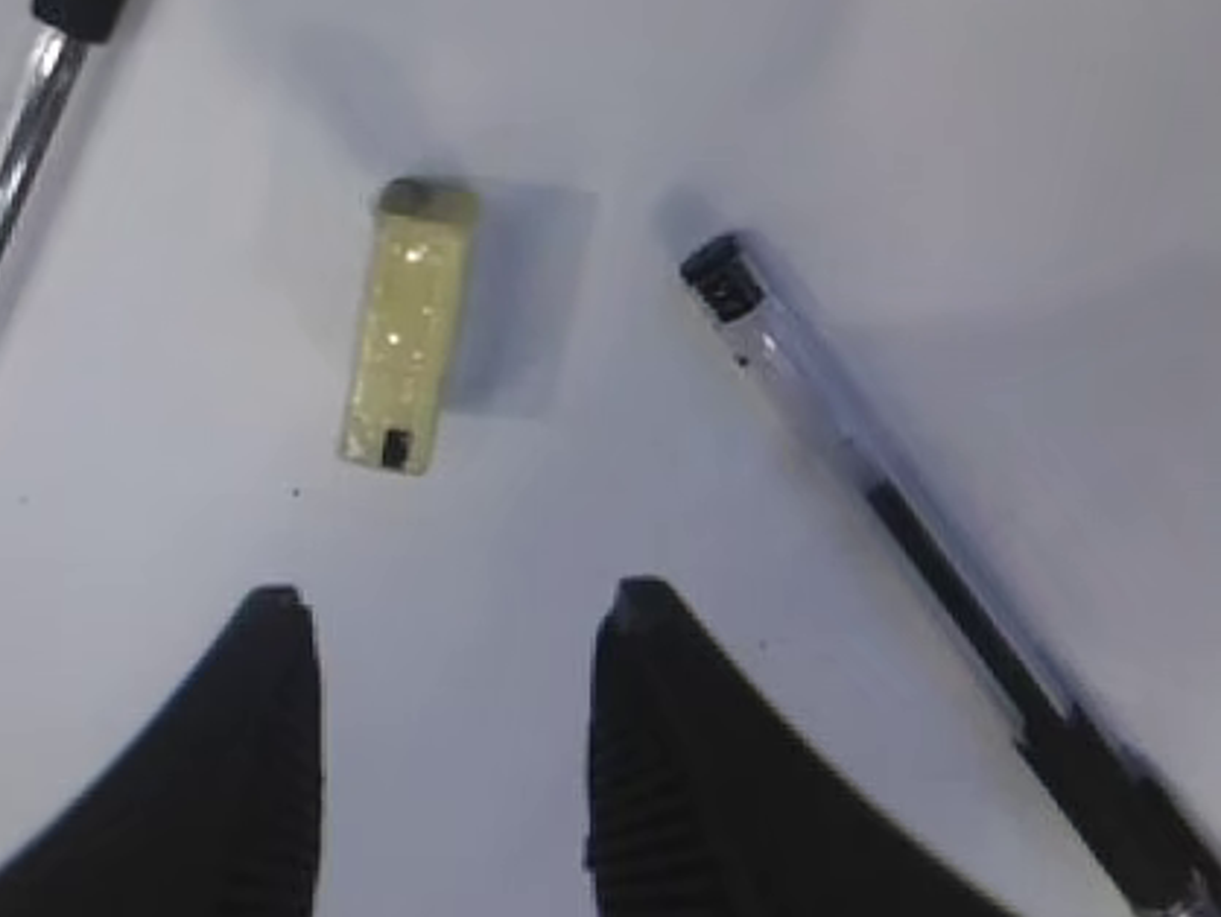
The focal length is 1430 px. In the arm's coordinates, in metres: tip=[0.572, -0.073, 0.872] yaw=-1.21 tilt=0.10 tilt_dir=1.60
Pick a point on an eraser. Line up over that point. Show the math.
Eraser: at (404, 366)
Going straight down, the gripper lands at: (488, 302)
Gap right in the image: about -0.009 m
Gap up in the image: about 0.000 m
Image right, in the arm's axes = (cos(yaw), sin(yaw)) = (cos(-1.21), sin(-1.21)) = (0.353, -0.936)
Image up, in the arm's axes = (-sin(yaw), cos(yaw)) = (0.936, 0.353)
Move = gap right * image right + gap up * image up = -0.009 * (0.353, -0.936) + 0.000 * (0.936, 0.353) = (-0.003, 0.008) m
New position = tip + move = (0.572, -0.073) + (-0.003, 0.008) = (0.569, -0.065) m
Length of the move = sqrt((-0.003)^2 + 0.008^2) = 0.009 m
Lined up before the move (within 0.02 m)? 0.009 < 0.02, so yes
